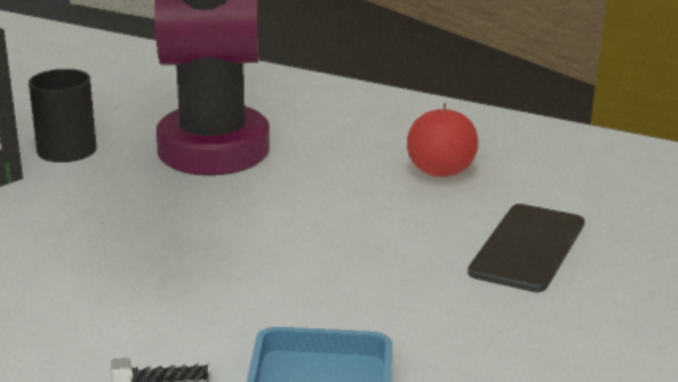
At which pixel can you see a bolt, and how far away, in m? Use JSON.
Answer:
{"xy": [153, 374], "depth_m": 0.876}

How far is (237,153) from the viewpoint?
1.214 m

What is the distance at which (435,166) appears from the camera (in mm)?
1193

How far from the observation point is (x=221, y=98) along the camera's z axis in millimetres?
1209

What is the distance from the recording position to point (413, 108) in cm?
138.5

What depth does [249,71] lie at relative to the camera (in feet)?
4.885

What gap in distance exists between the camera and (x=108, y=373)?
0.903 metres

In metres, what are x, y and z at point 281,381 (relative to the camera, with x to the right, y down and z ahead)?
(-0.043, 0.143, 0.894)

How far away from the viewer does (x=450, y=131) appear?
1.184 meters

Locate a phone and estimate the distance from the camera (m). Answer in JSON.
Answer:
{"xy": [527, 248], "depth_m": 1.074}

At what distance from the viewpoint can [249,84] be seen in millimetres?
1451
